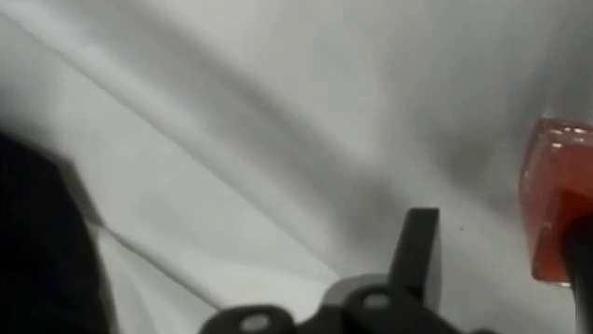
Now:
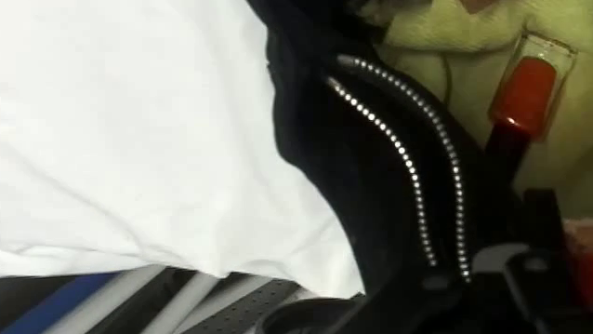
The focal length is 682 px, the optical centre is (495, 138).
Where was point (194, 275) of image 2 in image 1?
out of view
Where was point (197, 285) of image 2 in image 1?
out of view
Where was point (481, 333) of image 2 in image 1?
on the gripper
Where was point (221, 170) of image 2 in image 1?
out of view
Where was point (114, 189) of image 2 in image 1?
out of view
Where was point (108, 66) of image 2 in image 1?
out of view
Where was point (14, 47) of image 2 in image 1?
out of view
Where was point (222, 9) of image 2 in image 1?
out of view
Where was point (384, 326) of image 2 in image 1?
on the gripper
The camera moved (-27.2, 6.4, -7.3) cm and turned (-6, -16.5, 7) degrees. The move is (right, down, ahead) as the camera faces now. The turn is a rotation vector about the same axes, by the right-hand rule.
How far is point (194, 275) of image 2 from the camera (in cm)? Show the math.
Same point in image 1: out of view, so can't triangulate
Estimated depth ≈ 103.8 cm
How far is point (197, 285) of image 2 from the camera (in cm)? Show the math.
Same point in image 1: out of view, so can't triangulate
Estimated depth ≈ 101.9 cm
